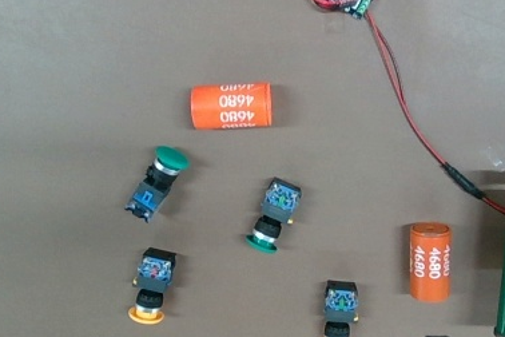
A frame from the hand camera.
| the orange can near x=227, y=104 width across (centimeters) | 4.4 |
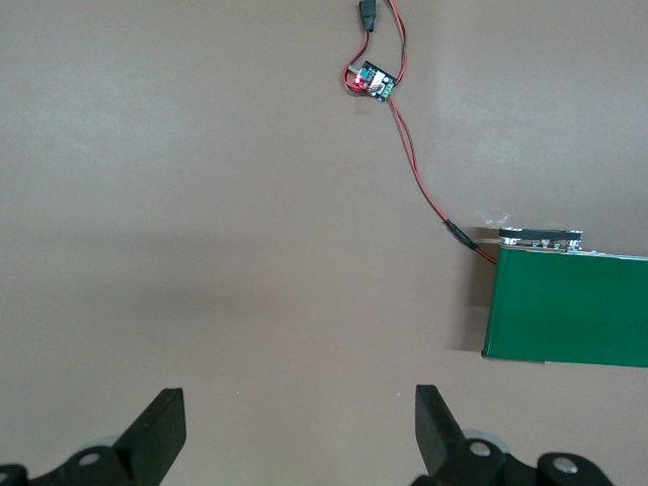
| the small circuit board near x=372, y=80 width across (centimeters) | 3.4 |
